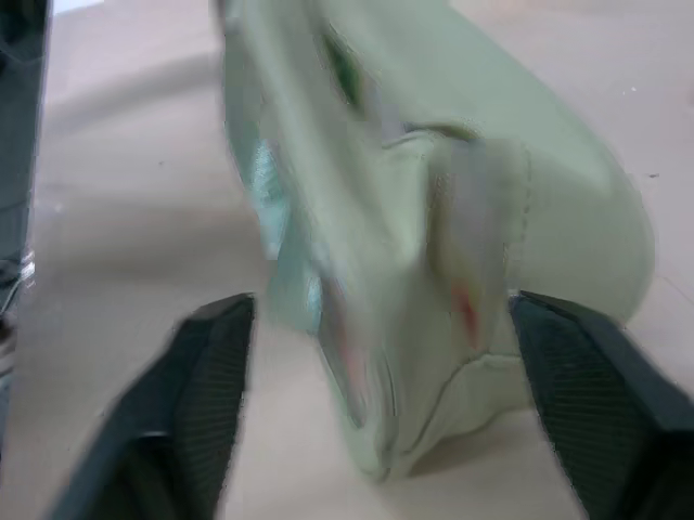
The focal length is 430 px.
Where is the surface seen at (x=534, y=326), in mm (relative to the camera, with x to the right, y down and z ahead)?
(41, 14, 89)

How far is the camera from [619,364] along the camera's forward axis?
0.216ft

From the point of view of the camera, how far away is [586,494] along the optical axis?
0.07m

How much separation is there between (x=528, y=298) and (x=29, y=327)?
0.28m

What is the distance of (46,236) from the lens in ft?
0.99

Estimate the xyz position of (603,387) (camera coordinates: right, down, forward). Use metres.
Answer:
(0.043, 0.021, 0.068)

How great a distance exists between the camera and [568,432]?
0.250 ft

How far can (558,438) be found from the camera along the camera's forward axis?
0.261 feet

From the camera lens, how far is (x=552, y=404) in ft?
0.27

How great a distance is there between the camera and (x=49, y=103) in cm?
41.0

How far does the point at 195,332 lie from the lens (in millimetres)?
77

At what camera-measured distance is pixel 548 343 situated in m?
0.08

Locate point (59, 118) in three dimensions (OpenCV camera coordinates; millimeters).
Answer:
(-260, -132, 393)

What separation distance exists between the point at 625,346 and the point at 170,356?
7.5cm
